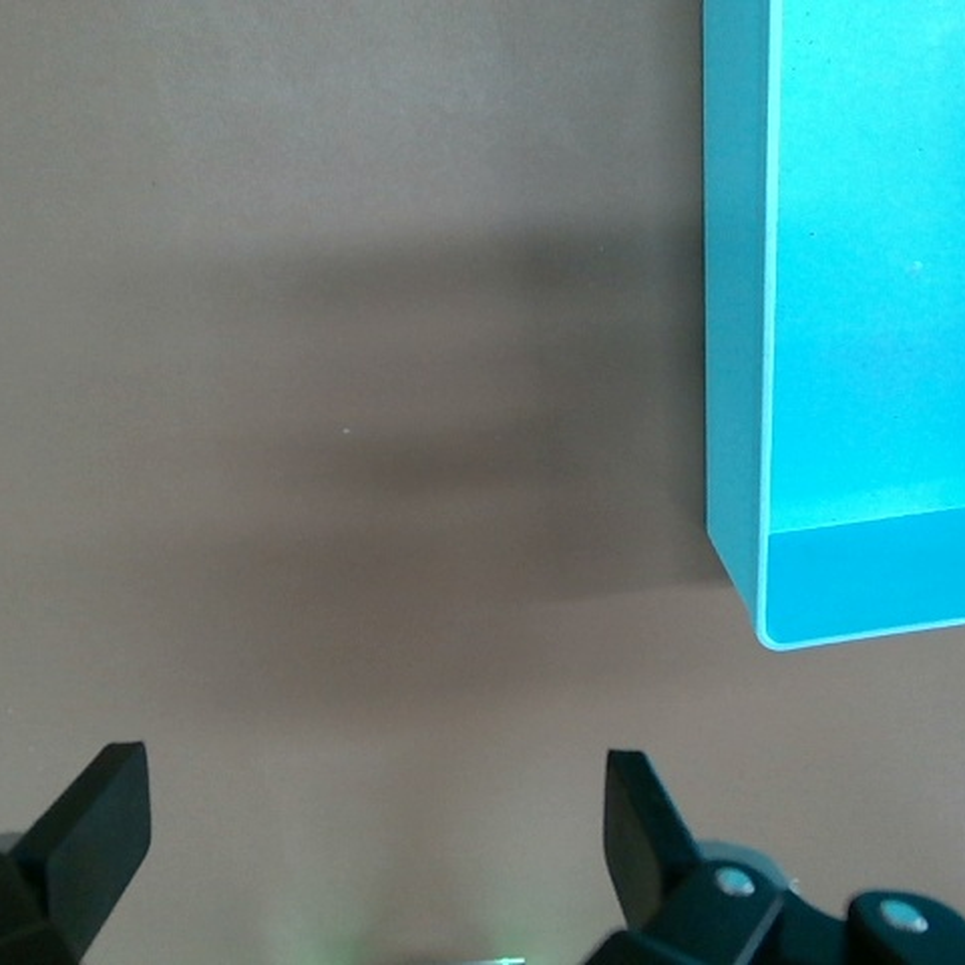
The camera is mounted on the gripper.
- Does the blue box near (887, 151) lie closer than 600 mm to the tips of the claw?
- Yes
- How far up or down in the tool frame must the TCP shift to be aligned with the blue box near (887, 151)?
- 201 mm up
